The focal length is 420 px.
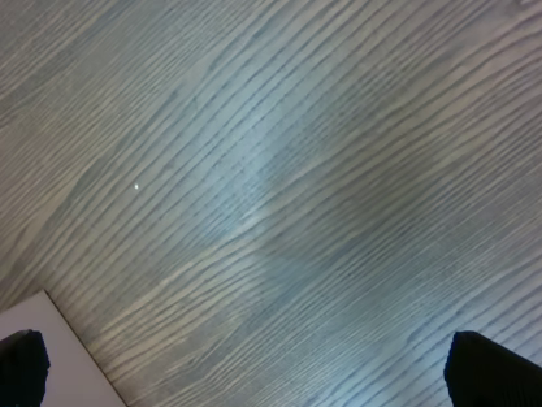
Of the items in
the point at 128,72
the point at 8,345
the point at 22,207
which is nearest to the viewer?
the point at 8,345

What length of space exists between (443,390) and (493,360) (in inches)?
13.09

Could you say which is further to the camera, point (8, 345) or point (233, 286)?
point (233, 286)

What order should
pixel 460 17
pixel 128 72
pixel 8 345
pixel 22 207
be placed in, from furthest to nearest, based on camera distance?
pixel 22 207
pixel 128 72
pixel 460 17
pixel 8 345

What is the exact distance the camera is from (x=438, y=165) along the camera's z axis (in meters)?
0.345

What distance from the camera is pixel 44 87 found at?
0.358 meters

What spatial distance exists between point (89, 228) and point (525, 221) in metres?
0.367

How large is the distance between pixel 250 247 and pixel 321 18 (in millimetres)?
195

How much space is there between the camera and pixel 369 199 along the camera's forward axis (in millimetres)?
352

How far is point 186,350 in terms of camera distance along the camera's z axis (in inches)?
14.98

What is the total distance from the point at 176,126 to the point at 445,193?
227 millimetres

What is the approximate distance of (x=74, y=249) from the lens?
37.6 centimetres

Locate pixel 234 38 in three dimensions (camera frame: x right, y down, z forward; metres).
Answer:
(-0.030, -0.135, 0.342)

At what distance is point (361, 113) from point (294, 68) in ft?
0.215

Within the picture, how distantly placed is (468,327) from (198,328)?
0.229m

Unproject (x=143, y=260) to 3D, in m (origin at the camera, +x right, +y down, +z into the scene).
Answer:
(-0.115, 0.052, 0.373)

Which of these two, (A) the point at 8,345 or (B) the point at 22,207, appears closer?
(A) the point at 8,345

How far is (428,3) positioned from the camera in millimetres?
329

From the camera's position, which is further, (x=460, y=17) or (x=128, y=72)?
(x=128, y=72)

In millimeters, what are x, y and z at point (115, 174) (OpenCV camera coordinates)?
(-138, -25, 364)

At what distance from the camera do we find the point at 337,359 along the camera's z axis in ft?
1.218

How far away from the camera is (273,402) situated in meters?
0.381

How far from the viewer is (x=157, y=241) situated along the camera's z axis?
369mm
